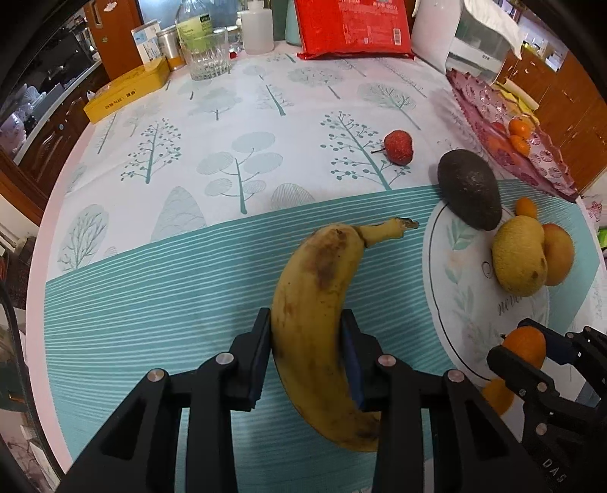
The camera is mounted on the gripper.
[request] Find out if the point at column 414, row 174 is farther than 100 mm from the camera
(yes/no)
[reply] yes
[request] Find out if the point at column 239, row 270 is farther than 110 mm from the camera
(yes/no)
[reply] yes
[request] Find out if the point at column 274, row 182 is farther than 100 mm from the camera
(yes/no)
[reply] yes
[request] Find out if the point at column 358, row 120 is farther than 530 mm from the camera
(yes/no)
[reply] no
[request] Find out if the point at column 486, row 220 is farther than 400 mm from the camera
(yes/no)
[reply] no
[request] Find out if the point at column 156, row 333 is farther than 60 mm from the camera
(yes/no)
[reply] yes
